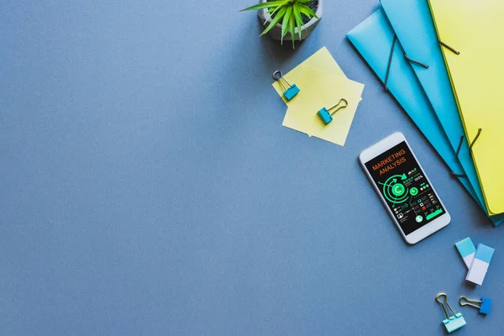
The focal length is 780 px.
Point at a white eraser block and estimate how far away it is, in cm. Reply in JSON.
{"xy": [480, 265], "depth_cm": 99.7}
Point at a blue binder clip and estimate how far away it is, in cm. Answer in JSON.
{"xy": [450, 319], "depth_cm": 99.9}
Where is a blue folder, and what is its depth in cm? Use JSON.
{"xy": [402, 84], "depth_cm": 99.3}
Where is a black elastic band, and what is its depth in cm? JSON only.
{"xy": [390, 62], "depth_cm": 99.0}
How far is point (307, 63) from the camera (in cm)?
100.1
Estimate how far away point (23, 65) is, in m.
1.005
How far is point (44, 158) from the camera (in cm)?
100.2
